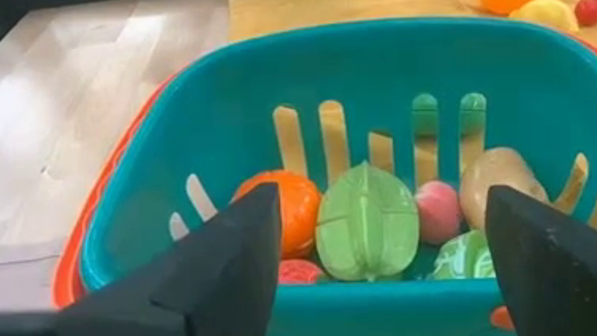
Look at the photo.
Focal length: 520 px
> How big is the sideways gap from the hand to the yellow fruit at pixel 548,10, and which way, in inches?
right by 5.9
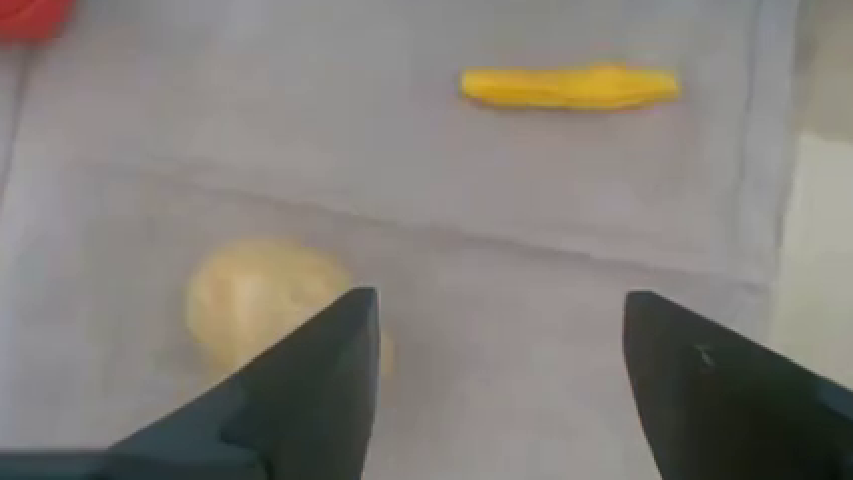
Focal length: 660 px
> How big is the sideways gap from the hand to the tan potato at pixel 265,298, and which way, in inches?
left by 2.0
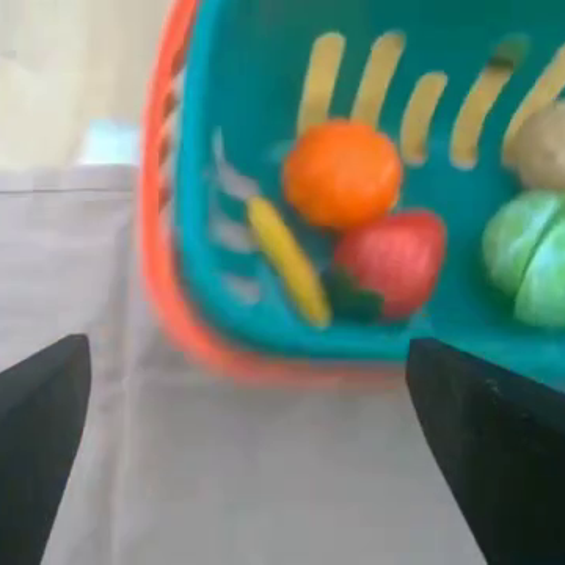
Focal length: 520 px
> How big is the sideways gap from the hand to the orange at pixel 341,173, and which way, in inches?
right by 1.7
